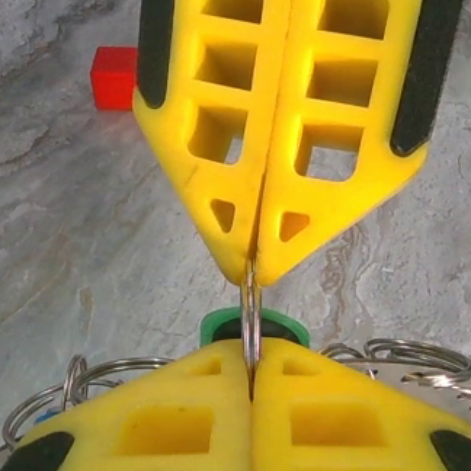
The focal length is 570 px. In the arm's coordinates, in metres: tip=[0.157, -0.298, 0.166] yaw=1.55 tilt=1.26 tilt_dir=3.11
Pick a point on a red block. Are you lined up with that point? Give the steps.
Red block: pixel (114, 79)
Going straight down, the gripper lands: below the picture
Gap right in the picture: about -0.078 m
Gap up in the picture: about 0.242 m
Picture right, in the arm's axes = (cos(yaw), sin(yaw)) = (cos(1.55), sin(1.55)) = (0.021, 1.000)
Picture up, in the arm's axes = (-sin(yaw), cos(yaw)) = (-1.000, 0.021)
Move = gap right * picture right + gap up * picture up = -0.078 * (0.021, 1.000) + 0.242 * (-1.000, 0.021) = (-0.244, -0.073) m
Goal = tip + move = (0.157, -0.298) + (-0.244, -0.073) = (-0.087, -0.371) m
Length of the move = sqrt((-0.244)^2 + (-0.073)^2) = 0.255 m
Lined up (within 0.02 m)? 0.255 >= 0.02, so no
